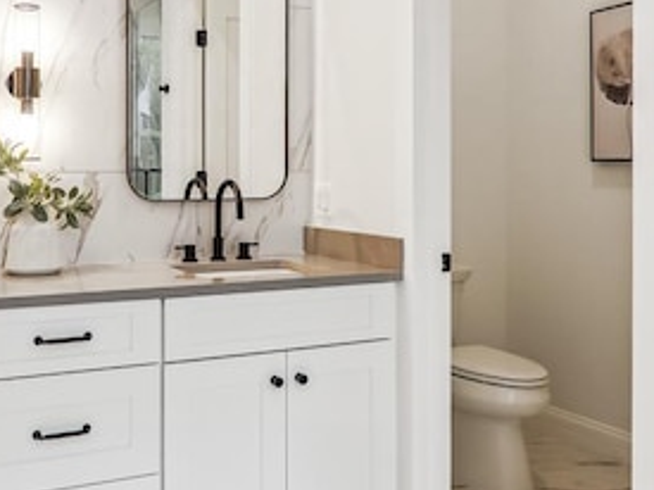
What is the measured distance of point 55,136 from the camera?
8.22 ft

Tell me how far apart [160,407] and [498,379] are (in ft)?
4.55

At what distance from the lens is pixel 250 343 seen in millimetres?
2309

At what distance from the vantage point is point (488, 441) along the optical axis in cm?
321

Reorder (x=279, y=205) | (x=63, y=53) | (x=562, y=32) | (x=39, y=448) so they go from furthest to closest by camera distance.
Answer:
(x=562, y=32), (x=279, y=205), (x=63, y=53), (x=39, y=448)

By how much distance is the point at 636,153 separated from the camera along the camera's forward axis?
6.26ft

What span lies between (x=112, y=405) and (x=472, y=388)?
1501 mm

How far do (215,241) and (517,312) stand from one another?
1775 mm

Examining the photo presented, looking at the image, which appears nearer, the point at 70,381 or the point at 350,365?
the point at 70,381

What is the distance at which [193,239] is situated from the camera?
280 centimetres

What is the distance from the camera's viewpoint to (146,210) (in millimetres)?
2698

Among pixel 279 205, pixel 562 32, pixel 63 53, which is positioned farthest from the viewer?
pixel 562 32

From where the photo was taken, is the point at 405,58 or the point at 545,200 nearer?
the point at 405,58

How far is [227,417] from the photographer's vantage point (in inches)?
89.7

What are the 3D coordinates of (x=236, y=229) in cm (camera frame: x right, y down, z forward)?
(-32, -6, 286)

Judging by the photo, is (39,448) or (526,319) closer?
(39,448)

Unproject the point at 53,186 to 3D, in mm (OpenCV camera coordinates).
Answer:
(-875, -184, 2505)

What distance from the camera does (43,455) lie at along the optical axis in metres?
1.99

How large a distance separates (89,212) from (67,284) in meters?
0.36

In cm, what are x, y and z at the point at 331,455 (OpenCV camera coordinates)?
(0, 61, 248)

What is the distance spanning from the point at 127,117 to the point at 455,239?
179 centimetres

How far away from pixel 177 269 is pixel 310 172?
0.69m

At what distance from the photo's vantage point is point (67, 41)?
8.21 ft
